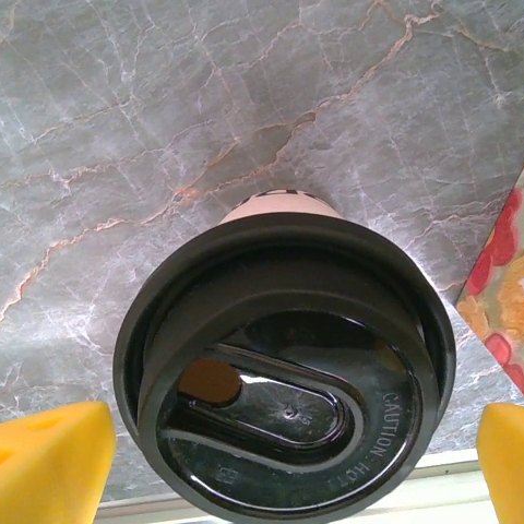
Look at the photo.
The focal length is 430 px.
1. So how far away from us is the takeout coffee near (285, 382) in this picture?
From the look of it, the takeout coffee near (285, 382) is 9.8 cm from the camera.
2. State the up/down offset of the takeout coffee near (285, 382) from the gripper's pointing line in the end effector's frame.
In the gripper frame, the takeout coffee near (285, 382)'s up/down displacement from the approach line is 0.5 cm up.
